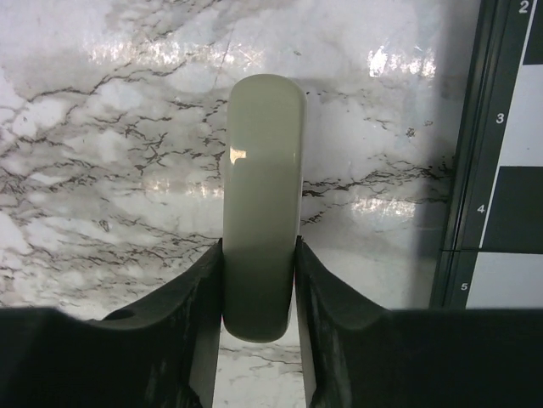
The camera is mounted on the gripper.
Q1. Let me know the depth of the spot at <295, 79>. (in cm) Answer in JSON.
A1. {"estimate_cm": 14.4}

Q2. Can you see whether the spot at <163, 295> or the black-and-white checkerboard located at <509, 170> is farther from the camera? Answer in JSON.
A2. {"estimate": "black-and-white checkerboard located at <509, 170>"}

Q3. How far are the spot at <163, 295> and the black-and-white checkerboard located at <509, 170> from each other (cm)? Answer in JSON.
A3. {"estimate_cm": 13.1}

Q4. Depth to the spot at <484, 97>, please. (in cm) Answer in JSON.
A4. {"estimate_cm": 12.0}

Q5. How much distance separates the camera from the spot at <456, 303> (cm)? Answer in JSON.
A5. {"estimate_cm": 15.1}

Q6. From the camera's point of view, is the spot at <463, 223> or the spot at <344, 215> farther away? Answer in JSON.
A6. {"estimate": "spot at <344, 215>"}

Q7. Depth estimate for the spot at <443, 31>, please. (in cm) Answer in JSON.
A7. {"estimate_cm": 13.1}

Q8. How far is the spot at <344, 215> located from the spot at <456, 303> (cm)? Answer in JSON.
A8. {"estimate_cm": 6.4}

